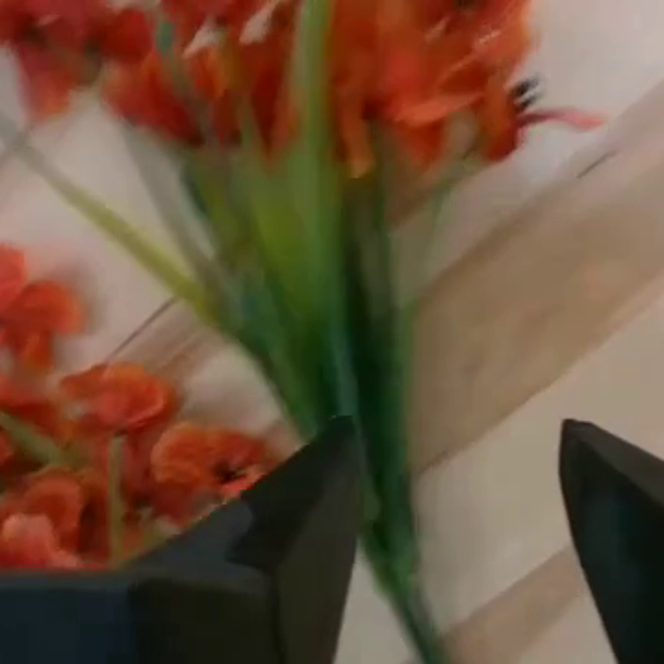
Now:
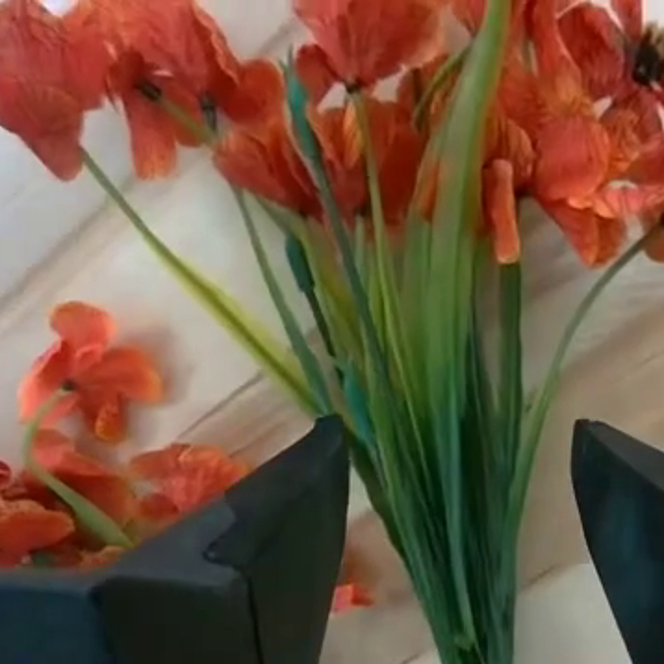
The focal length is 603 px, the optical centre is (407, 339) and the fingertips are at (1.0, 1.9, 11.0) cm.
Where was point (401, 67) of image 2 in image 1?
[265, 4]
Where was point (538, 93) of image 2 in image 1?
[371, 18]
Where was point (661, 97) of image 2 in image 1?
[476, 19]
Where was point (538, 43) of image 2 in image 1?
out of view
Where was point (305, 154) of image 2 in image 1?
[179, 89]
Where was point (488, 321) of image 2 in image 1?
[364, 235]
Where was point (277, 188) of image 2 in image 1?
[162, 122]
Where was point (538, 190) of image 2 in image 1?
[380, 107]
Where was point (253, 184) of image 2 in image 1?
[140, 120]
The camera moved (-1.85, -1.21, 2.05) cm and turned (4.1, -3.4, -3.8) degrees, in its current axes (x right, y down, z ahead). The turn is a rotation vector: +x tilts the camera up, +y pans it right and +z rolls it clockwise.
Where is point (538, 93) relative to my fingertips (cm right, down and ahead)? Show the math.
In image 1: (371, 18)
Lens distortion: small
Corrected for the turn = (371, 18) rotated by (-4.1, 3.4, 3.8) degrees = (427, 71)
Parallax in x = 427 − 538 = -111 px
Pixels from centre = 427 − 407 = 20 px
Depth = (focal length × move right − pixels from centre × move ahead) / parallax = (603 × (-1.85) − 20 × 2.05) / (-111) = (-1115.55 − 41) / (-111) = -1156.55 / (-111) = 10.4 cm
Right of the camera = (x − centre x) × depth / focal length = (538 − 407) × 10.4 / 603 = 2.3 cm
Down from the camera = (y − centre y) × depth / focal length = (93 − 339) × 10.4 / 603 = -4.2 cm
Offset = (right, down, depth) − fingertips = (2.3, -4.2, 10.4) − (1.0, 1.9, 11.0) = (1.3, -6.1, -0.6) cm
Between the fingers? no
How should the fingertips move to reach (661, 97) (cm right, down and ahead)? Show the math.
In image 1: (476, 19)
Lens distortion: small
Corrected for the turn = (476, 19) rotated by (-4.1, 3.4, 3.8) degrees = (529, 76)
Parallax in x = 529 − 661 = -132 px
Pixels from centre = 529 − 407 = 122 px
Depth = (focal length × move right − pixels from centre × move ahead) / parallax = (603 × (-1.85) − 122 × 2.05) / (-132) = (-1115.55 − 250.1) / (-132) = -1365.65 / (-132) = 10.3 cm
Right of the camera = (x − centre x) × depth / focal length = (661 − 407) × 10.3 / 603 = 4.3 cm
Down from the camera = (y − centre y) × depth / focal length = (97 − 339) × 10.3 / 603 = -4.1 cm
Offset = (right, down, depth) − fingertips = (4.3, -4.1, 10.3) − (1.0, 1.9, 11.0) = (3.3, -6.0, -0.7) cm
Between the fingers? no
